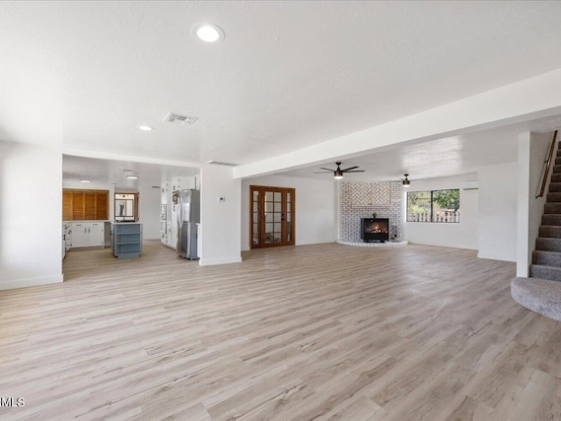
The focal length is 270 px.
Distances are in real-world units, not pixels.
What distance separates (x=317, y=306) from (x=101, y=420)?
2.62 metres

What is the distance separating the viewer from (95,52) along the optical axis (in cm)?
187

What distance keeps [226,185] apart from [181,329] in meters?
4.37

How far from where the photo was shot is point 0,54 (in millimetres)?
1859

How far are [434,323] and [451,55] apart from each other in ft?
8.86

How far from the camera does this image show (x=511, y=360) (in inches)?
95.8

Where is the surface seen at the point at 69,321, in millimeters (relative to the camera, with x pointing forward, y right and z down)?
(3027, -2425, 1277)

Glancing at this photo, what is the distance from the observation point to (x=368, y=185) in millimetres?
11142

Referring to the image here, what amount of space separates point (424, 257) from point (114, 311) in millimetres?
7328

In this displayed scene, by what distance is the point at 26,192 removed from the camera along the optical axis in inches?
173

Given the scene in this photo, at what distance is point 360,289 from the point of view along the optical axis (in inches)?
178

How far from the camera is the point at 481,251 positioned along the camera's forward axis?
756cm

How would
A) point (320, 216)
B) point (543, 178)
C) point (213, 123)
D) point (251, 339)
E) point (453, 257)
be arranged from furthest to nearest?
point (320, 216), point (453, 257), point (543, 178), point (213, 123), point (251, 339)

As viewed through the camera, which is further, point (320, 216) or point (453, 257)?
point (320, 216)

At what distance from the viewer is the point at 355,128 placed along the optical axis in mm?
3745

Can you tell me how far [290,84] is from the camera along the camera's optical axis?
7.98 ft

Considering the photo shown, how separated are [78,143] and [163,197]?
5.99m

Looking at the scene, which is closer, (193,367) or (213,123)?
(193,367)

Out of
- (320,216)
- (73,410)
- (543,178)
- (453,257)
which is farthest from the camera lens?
(320,216)

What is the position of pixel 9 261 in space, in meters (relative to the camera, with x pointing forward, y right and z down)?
(4.26, -4.43, 0.84)

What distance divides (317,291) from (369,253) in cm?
450

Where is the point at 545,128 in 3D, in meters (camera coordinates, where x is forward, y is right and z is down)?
(4.26, 3.95, -1.22)

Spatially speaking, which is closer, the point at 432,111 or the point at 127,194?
the point at 432,111
